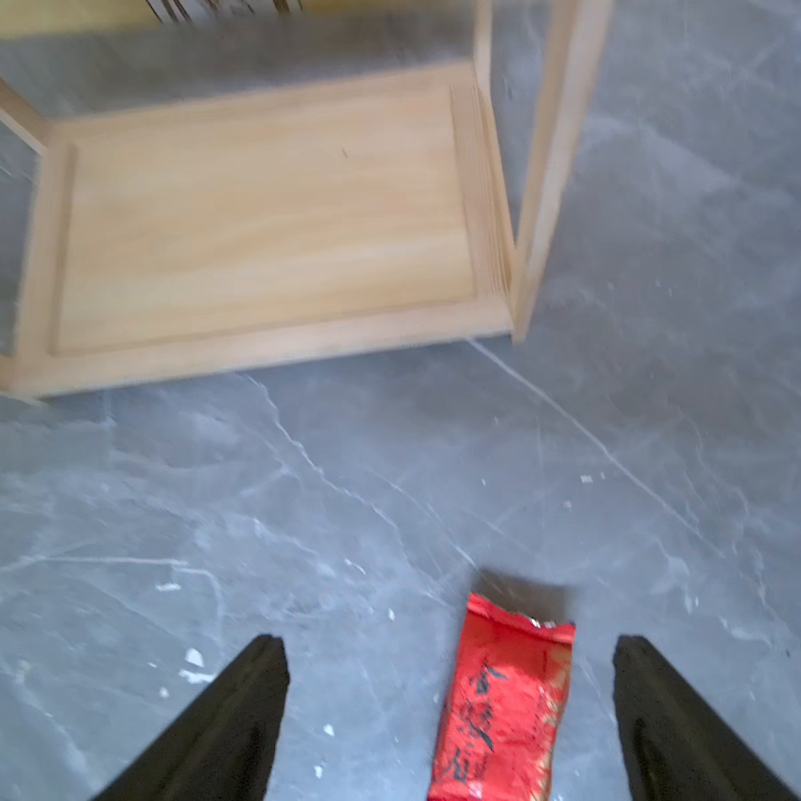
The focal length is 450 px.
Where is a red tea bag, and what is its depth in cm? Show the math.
Position in the image: (504, 705)
Opposite edges: (448, 696), (561, 717)
Size in the image = sqrt((561 - 448)^2 + (717 - 696)^2) = 115 px
Physical size ≈ 5.3 cm
Depth = focal length * physical size / size in the image = 450 * 5.3 / 115 = 20.7 cm
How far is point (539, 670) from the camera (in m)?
0.214
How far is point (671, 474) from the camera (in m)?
0.256
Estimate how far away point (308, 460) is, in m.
0.267
